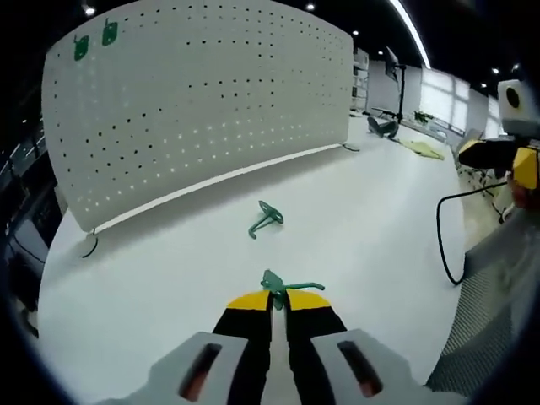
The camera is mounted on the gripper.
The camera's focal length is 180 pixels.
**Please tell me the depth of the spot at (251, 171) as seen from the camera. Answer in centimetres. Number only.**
35

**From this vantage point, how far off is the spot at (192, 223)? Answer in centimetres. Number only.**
23

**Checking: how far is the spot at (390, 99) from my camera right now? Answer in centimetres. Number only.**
330

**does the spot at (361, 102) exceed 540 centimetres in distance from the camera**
nope

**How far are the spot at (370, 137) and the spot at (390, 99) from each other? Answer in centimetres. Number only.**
448

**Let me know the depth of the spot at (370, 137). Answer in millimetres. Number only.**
657

